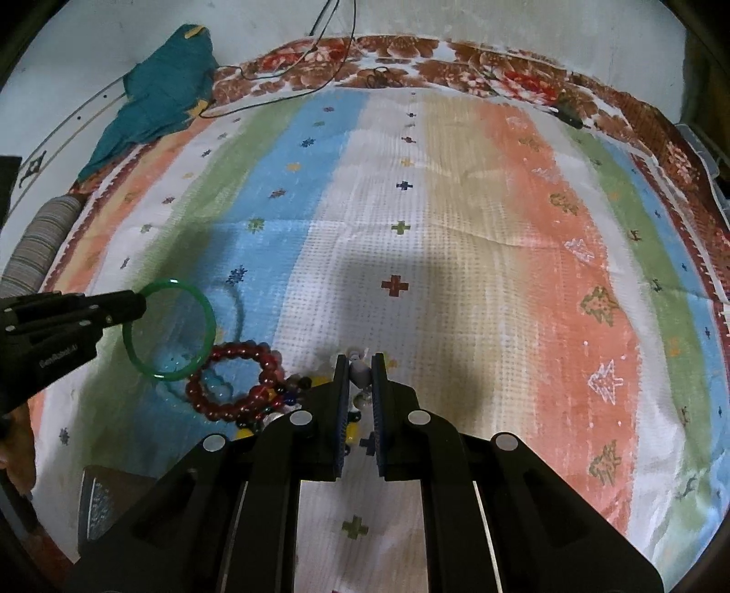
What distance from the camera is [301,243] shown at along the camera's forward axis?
0.244 metres

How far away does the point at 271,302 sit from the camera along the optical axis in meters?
0.217

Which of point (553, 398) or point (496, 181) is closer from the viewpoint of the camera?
point (553, 398)

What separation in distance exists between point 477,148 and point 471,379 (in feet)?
0.993

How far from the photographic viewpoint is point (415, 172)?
28.6 cm

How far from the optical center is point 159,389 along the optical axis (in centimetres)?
18.0

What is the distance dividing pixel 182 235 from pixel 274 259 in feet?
0.466

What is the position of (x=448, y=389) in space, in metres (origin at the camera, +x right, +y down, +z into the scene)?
(0.055, 0.060, 0.171)

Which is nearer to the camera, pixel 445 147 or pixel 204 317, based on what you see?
pixel 204 317

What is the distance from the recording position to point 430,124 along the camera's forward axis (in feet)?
1.162

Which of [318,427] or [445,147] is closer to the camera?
[318,427]

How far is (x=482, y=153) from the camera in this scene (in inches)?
12.12

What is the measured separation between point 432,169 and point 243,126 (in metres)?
0.364

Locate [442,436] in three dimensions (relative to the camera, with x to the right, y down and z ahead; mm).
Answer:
(21, 37, 66)

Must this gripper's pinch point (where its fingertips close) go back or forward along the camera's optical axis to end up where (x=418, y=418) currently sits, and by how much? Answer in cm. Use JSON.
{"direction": "back", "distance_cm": 5.5}

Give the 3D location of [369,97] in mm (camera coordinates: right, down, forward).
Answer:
(9, -372, 425)

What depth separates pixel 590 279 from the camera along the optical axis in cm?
20.1

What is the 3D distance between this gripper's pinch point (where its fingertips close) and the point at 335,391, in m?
0.042

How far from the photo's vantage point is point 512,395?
0.536 feet

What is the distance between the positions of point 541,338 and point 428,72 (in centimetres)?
62.1

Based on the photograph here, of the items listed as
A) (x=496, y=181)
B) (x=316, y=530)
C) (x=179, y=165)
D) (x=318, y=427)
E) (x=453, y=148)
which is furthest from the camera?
(x=179, y=165)

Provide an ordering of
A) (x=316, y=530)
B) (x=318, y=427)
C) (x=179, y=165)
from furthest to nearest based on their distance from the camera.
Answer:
(x=179, y=165), (x=316, y=530), (x=318, y=427)

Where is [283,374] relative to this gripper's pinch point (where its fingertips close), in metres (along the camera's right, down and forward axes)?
(-0.058, 0.017, 0.057)

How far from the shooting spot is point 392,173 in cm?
28.6

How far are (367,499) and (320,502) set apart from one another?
29 millimetres

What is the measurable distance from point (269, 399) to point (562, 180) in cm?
40.9

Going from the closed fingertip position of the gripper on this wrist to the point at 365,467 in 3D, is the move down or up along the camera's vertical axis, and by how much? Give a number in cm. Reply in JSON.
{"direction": "down", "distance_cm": 6.7}
